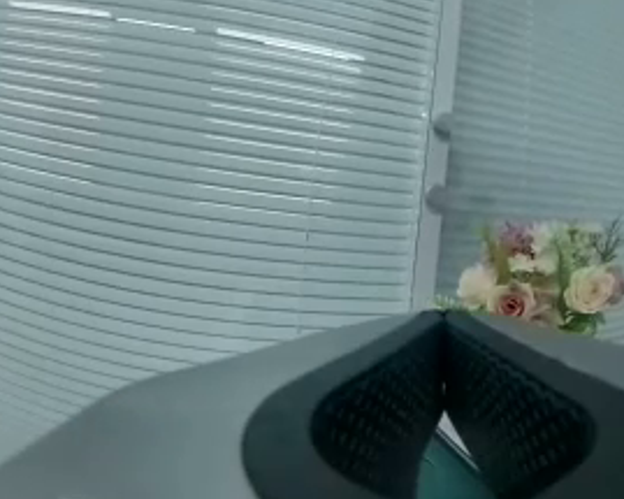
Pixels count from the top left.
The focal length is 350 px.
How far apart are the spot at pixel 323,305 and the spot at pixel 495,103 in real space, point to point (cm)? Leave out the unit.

42

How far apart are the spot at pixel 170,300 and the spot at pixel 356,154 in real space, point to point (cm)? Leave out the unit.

33

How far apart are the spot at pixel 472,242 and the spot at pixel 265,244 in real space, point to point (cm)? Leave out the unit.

31

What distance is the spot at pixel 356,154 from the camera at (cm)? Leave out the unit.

49

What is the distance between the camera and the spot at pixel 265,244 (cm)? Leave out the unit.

52

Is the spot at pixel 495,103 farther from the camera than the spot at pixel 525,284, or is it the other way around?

spot at pixel 495,103

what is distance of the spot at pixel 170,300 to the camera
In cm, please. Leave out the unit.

53

